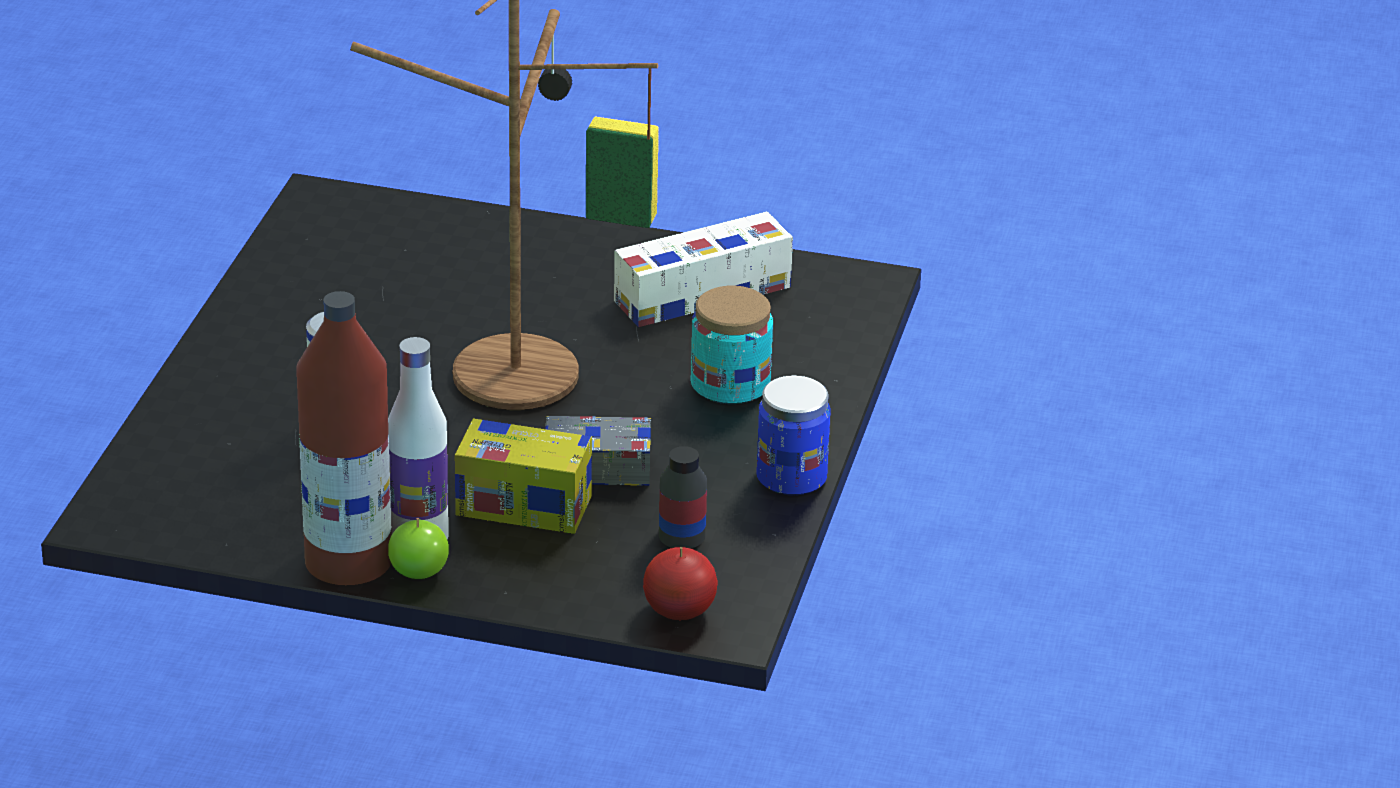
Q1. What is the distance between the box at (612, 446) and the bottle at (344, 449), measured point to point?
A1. 0.3 m.

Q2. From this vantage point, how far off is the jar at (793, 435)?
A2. 3.9 m.

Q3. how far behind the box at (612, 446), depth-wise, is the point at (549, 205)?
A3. 2.0 m.

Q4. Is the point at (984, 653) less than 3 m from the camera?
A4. No.

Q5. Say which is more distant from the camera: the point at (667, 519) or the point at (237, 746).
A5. The point at (237, 746).

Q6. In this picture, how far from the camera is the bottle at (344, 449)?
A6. 3.7 m.

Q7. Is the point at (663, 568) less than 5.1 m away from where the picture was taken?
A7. Yes.

